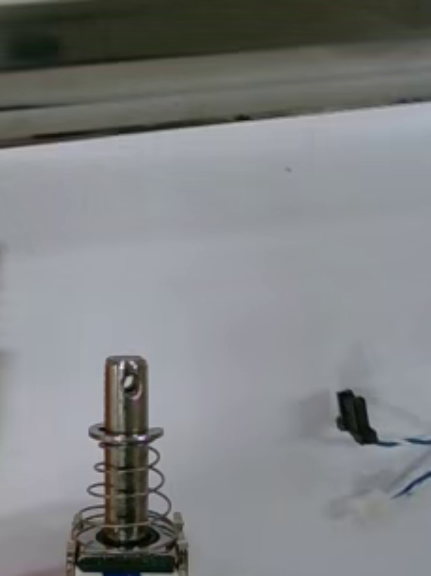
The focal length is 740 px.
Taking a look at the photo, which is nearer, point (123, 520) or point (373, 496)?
point (123, 520)

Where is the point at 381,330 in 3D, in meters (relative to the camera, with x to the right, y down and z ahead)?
(0.040, 0.010, 0.186)

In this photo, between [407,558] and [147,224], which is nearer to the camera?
[147,224]

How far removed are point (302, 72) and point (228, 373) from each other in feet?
0.230

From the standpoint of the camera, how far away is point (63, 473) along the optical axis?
0.172 metres

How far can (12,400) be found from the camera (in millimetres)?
166

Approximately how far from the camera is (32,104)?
14.6 cm

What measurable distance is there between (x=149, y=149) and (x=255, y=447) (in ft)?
0.250

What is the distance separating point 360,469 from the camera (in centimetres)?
19.1

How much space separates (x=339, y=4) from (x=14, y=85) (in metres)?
0.062

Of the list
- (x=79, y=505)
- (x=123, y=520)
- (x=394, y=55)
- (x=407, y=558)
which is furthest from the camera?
(x=407, y=558)

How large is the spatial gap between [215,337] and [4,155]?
0.064 metres

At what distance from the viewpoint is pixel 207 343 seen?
0.575 ft

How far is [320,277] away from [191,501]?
6.3 cm

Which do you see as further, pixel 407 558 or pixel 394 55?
pixel 407 558

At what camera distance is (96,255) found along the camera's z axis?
165 millimetres

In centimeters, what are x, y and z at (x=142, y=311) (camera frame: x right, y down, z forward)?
(-1.7, 0.5, 17.0)

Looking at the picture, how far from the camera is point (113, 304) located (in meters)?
0.168

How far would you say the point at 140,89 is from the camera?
0.477 ft

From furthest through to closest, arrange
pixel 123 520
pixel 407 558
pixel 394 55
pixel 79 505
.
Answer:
pixel 407 558
pixel 79 505
pixel 394 55
pixel 123 520

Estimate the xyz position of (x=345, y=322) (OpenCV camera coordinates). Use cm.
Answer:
(3.1, 0.8, 18.3)

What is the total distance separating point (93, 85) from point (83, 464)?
87 mm

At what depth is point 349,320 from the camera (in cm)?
18.3
